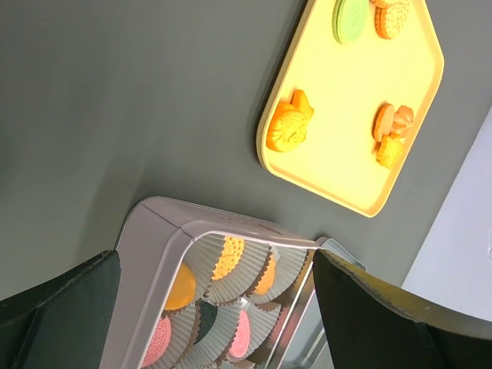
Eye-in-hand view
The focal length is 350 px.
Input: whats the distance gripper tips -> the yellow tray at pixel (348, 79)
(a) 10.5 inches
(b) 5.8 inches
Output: (a)
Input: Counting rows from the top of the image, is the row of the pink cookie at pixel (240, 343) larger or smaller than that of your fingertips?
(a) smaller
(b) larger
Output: (b)
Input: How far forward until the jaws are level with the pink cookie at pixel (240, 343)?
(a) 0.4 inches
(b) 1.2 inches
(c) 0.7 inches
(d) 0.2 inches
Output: (b)
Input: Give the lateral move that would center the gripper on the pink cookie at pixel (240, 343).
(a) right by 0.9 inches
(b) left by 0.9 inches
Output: (a)
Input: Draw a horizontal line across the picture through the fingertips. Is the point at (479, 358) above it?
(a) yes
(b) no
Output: (b)
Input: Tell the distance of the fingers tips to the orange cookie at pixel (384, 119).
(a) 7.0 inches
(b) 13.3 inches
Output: (b)
